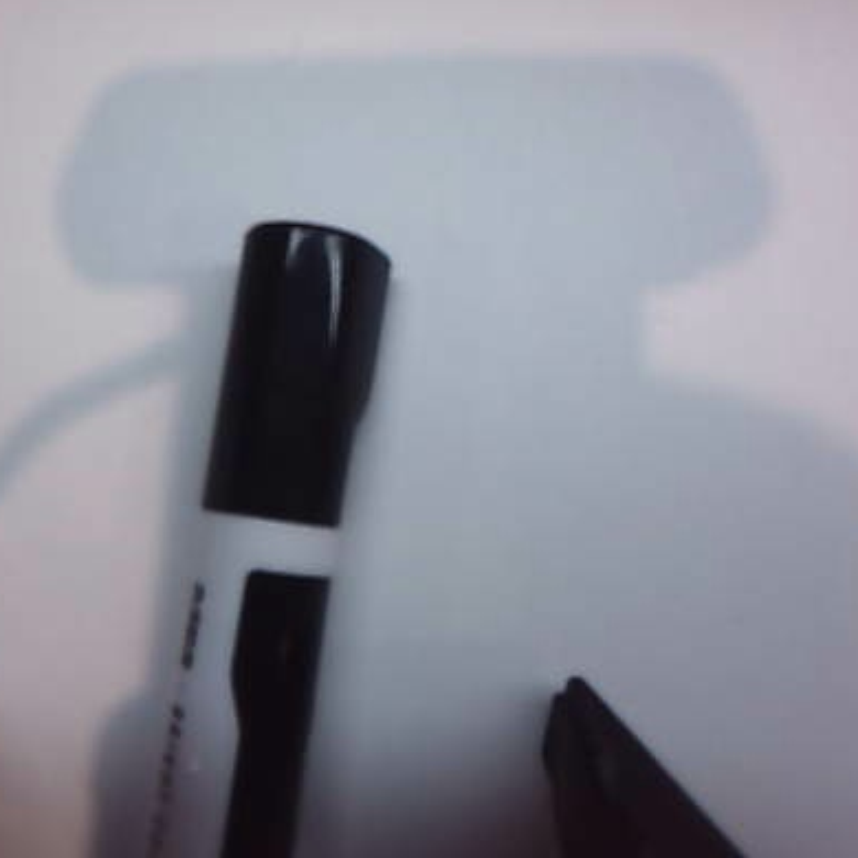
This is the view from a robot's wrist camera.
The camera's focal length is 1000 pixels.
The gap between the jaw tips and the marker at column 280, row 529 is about 18 mm.
